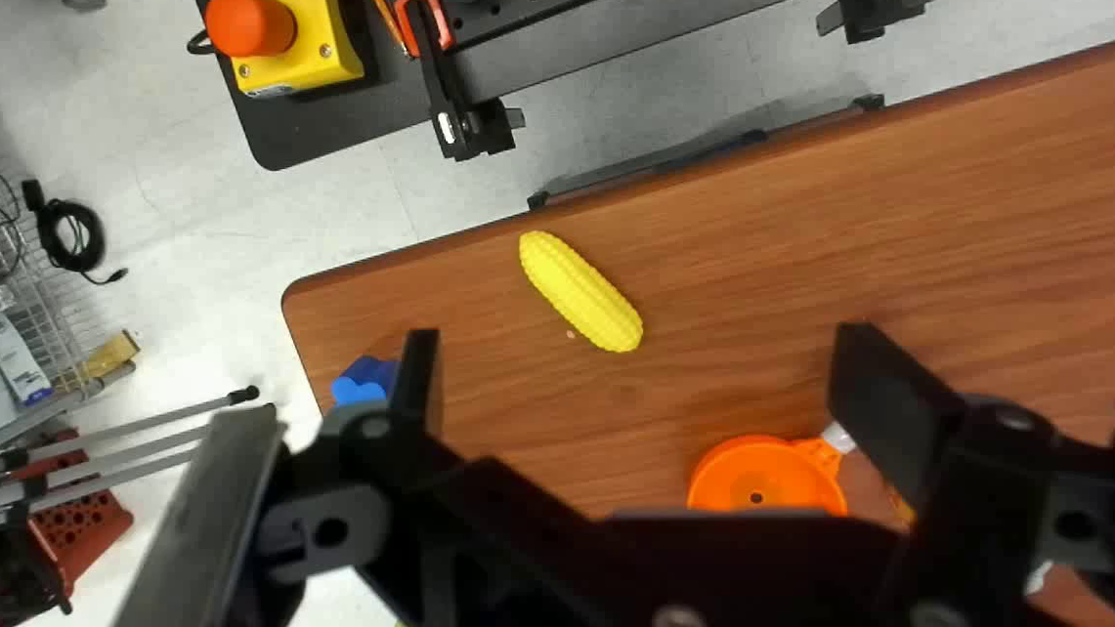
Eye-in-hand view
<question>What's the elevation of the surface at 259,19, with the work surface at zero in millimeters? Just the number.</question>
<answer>27</answer>
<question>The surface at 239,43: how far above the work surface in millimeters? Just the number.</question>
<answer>27</answer>
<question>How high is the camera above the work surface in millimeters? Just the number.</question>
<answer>429</answer>
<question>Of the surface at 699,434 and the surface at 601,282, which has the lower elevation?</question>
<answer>surface at 699,434</answer>
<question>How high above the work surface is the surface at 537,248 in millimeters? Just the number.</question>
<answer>24</answer>
